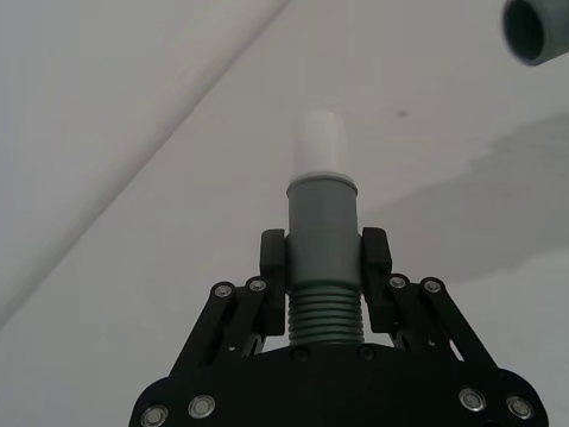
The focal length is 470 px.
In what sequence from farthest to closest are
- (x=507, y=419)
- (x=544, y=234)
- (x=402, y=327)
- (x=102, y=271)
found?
1. (x=102, y=271)
2. (x=544, y=234)
3. (x=402, y=327)
4. (x=507, y=419)

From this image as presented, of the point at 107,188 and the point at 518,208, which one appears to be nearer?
the point at 518,208

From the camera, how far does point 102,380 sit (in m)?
0.30

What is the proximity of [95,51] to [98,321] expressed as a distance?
193 millimetres

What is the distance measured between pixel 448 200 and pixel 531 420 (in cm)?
20.4

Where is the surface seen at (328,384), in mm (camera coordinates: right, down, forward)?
(10, 38, 106)

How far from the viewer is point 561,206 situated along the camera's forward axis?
257mm

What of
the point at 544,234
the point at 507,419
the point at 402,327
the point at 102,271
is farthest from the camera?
the point at 102,271

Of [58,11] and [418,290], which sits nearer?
[418,290]

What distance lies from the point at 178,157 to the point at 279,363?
31.7cm

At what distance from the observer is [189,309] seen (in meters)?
0.31

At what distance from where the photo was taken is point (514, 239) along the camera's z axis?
0.26 meters

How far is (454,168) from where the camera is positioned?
29.7 centimetres

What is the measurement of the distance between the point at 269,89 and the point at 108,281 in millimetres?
204

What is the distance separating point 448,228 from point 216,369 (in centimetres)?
20.0

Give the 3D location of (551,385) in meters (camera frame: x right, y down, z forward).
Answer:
(0.123, 0.079, 0.211)

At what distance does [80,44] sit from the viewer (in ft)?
1.08

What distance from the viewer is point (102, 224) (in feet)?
1.29

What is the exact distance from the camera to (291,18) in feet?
1.46

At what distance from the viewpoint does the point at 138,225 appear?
37.5cm

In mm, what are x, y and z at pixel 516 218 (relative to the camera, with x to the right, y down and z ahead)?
(134, 3, 263)

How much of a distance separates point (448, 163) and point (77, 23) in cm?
27.0
